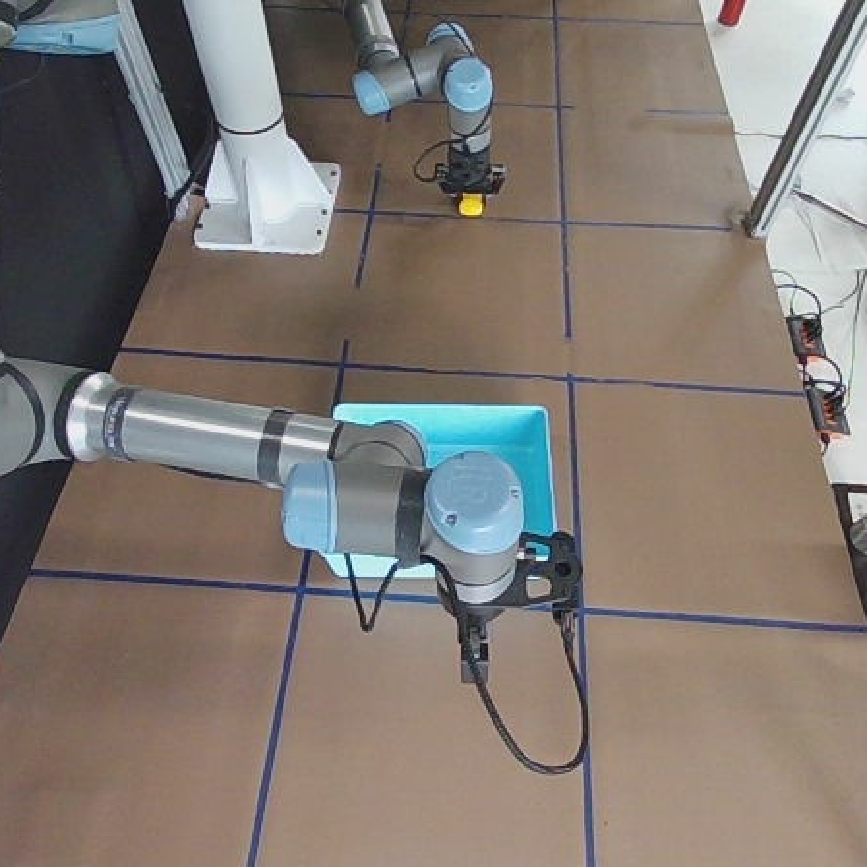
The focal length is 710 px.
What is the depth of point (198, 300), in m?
1.346
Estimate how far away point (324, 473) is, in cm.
58.0
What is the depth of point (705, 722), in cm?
92.4
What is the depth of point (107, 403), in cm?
71.9
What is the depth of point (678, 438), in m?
1.171
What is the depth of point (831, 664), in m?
0.966
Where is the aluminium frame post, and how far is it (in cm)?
(854, 26), 108.7 cm
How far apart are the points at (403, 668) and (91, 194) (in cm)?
101.1
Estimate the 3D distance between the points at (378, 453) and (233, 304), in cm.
81.2
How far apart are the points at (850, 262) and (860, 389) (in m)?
0.352
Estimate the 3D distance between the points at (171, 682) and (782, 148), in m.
1.338
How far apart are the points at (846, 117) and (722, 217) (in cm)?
70.4
